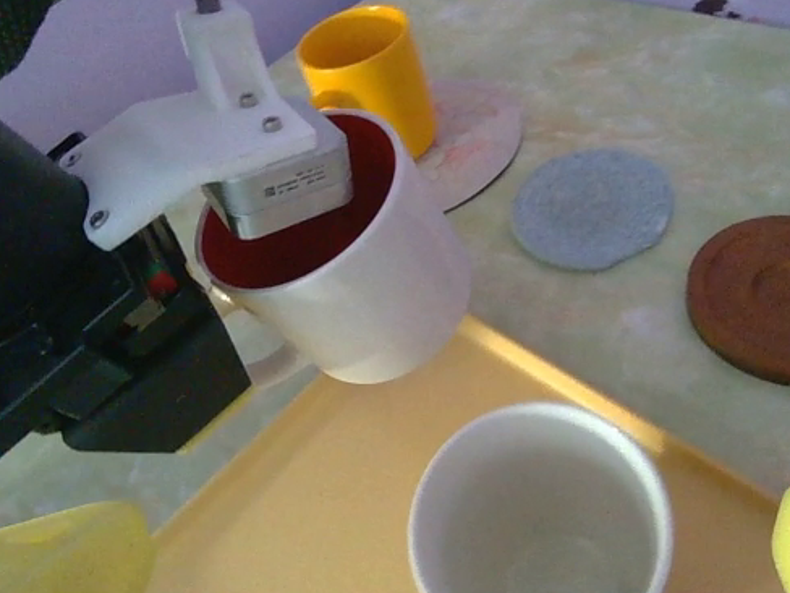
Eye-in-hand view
If the yellow cup tows the plain white mug behind it, which way is the pair heading in the image, right or left?
left
If the gripper shifted slightly left, as seen from its camera, would its distance to the yellow cup become smaller or larger?
smaller
Would the horizontal pixel coordinate of the centre be larger than that of the grey coaster @ (591, 206)?
no
Were the photo printed and hung upside down on a wall, which of the plain white mug or the yellow cup would be seen nearer the floor?
the yellow cup
If a sonar at the camera pinged, whose echo would come back last, the plain white mug or the yellow cup?
the yellow cup
